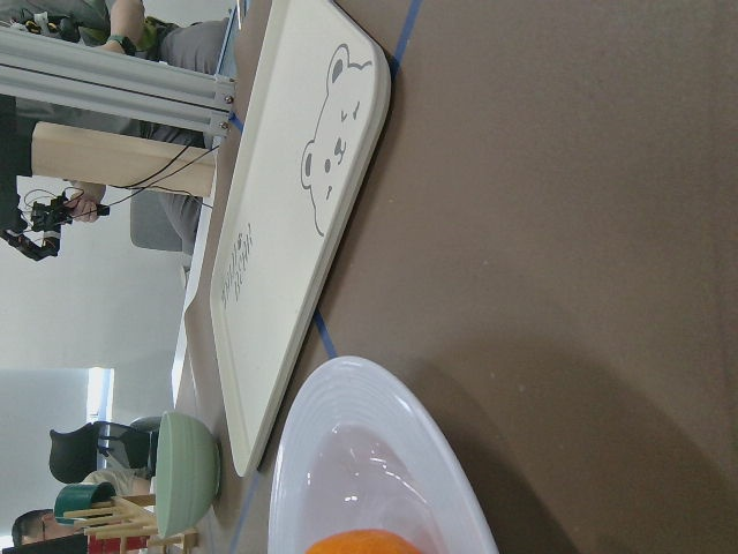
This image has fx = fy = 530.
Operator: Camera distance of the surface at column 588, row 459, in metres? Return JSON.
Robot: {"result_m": 0.157}
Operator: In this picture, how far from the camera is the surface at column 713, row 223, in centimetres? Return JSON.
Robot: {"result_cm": 13.0}
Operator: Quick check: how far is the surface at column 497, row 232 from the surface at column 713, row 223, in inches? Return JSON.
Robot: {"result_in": 3.2}
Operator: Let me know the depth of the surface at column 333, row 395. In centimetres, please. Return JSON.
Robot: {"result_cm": 24.6}
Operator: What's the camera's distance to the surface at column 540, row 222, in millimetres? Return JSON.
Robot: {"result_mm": 183}
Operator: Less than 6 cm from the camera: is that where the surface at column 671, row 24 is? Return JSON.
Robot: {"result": false}
